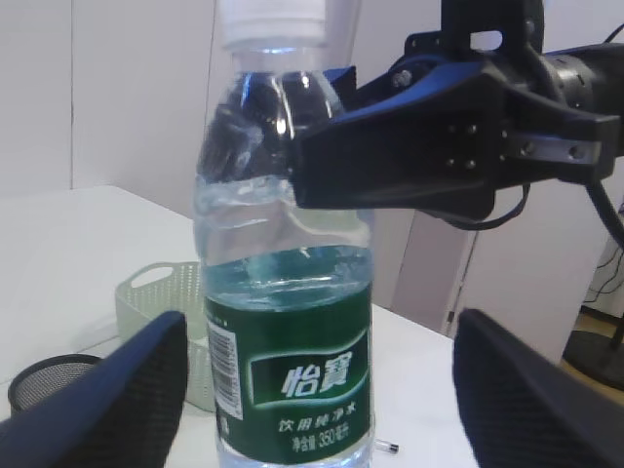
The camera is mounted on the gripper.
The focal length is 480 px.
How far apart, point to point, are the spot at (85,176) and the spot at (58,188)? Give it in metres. 0.066 m.
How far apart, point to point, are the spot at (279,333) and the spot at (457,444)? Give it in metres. 0.509 m.
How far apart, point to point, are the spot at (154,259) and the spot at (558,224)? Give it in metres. 1.045 m.
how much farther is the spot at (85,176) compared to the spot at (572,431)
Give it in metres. 1.085 m.
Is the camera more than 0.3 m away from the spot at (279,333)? No.
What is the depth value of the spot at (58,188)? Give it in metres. 1.114 m.
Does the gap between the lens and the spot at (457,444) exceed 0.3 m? Yes.
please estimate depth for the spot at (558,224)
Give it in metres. 1.303 m.
